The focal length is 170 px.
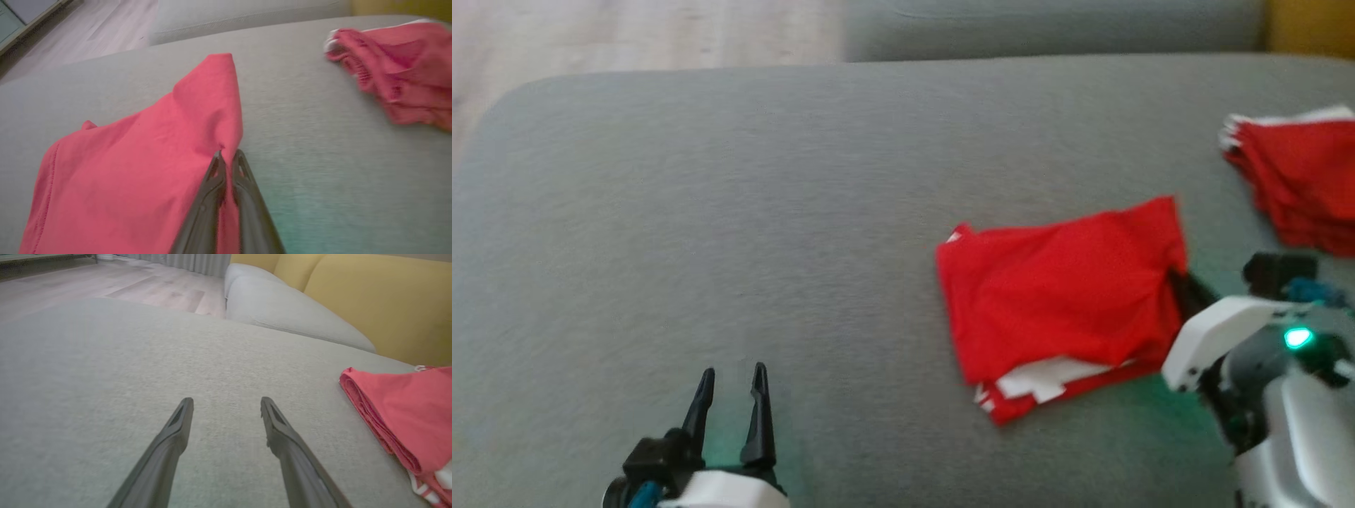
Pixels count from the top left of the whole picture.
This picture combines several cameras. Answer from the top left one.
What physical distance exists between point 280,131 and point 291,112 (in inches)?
1.03

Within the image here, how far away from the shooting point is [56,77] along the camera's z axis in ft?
1.062

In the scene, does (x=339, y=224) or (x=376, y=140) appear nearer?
(x=339, y=224)

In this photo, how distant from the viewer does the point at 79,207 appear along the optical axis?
0.149 meters

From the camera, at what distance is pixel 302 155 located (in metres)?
0.156

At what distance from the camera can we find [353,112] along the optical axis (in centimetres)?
17.0

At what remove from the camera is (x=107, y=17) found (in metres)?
1.601

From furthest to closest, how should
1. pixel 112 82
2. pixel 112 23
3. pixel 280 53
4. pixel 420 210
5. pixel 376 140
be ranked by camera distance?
pixel 112 23
pixel 112 82
pixel 280 53
pixel 376 140
pixel 420 210

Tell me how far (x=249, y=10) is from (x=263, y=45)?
23.1cm

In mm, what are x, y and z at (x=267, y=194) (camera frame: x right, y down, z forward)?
(34, 45, 144)

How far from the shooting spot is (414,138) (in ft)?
0.487

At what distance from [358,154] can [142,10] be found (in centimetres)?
198.7

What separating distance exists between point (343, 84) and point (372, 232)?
5.86 inches

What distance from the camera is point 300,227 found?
0.427 feet

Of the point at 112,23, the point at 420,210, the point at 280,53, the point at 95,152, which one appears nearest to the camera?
the point at 420,210

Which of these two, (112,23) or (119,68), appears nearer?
(119,68)

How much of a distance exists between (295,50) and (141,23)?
1.590 meters

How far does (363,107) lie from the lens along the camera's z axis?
0.172 m

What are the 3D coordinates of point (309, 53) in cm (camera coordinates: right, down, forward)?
(11.0, -11.7, 22.9)

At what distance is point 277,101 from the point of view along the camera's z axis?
19.0 centimetres

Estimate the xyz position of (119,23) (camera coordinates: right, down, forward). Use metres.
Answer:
(-0.917, -1.007, 1.447)

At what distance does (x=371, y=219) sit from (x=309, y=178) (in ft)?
0.169

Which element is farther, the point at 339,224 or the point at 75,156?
the point at 75,156
